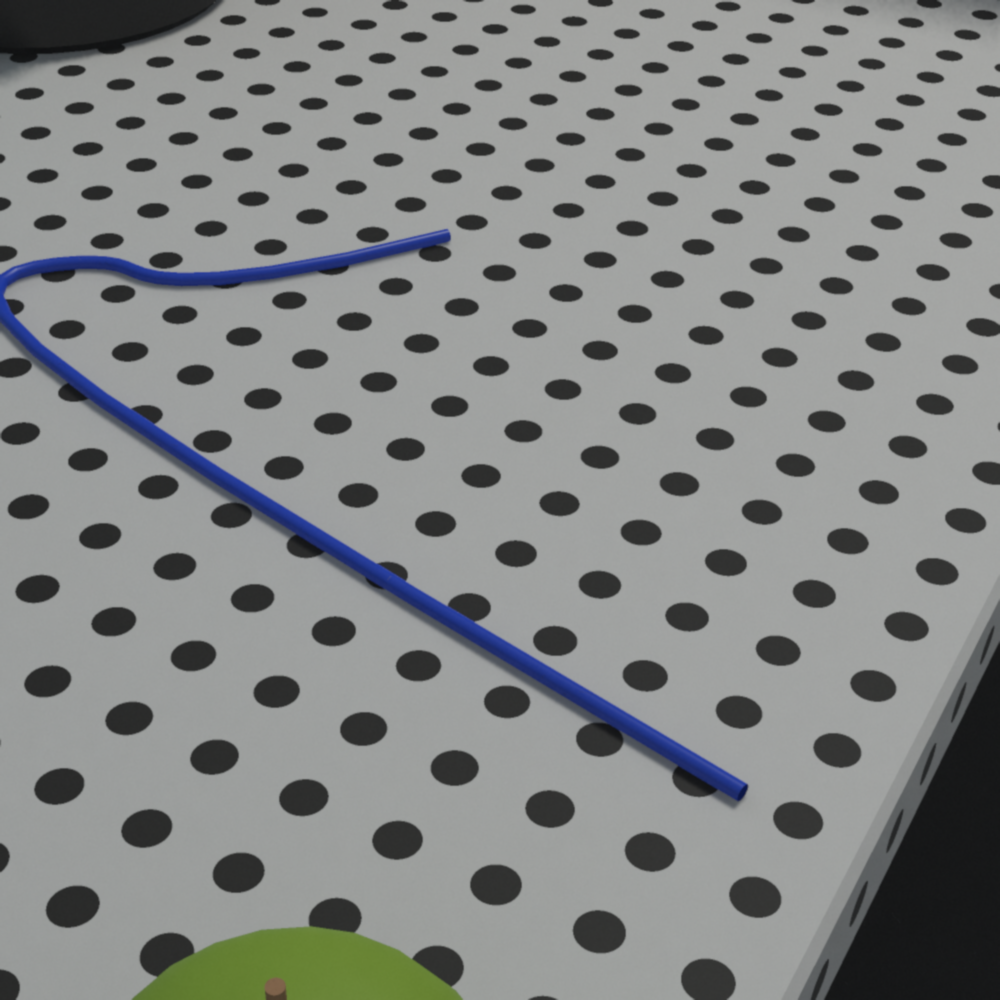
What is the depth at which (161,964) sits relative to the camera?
0.287 metres

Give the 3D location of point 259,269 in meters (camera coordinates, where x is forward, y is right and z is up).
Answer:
(0.456, -0.063, 0.061)

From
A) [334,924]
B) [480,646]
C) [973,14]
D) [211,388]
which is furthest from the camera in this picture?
[973,14]

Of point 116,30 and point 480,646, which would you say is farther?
point 116,30

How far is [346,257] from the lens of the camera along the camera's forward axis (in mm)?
463

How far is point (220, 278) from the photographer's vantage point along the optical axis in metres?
0.454

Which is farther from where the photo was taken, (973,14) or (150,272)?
(973,14)

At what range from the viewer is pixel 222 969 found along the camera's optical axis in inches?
8.73

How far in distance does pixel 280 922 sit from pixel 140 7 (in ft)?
1.213

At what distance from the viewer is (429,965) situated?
28.7 cm

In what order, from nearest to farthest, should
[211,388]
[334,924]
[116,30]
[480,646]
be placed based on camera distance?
[334,924] → [480,646] → [211,388] → [116,30]

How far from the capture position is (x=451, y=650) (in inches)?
13.68

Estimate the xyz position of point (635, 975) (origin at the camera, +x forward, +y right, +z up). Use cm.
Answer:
(28.6, 2.2, -7.9)

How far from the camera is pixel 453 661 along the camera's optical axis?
345mm

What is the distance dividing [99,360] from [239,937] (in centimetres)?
22.4

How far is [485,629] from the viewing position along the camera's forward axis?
347 millimetres

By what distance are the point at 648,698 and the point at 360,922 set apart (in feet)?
0.249

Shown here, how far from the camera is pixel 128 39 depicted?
1.885 feet

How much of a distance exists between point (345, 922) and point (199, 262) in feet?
0.739

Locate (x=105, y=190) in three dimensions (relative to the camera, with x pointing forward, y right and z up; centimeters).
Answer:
(49.6, -11.3, 8.9)

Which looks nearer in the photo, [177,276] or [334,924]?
[334,924]

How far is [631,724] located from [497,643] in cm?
3.4

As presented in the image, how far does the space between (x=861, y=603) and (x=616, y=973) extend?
0.109 m
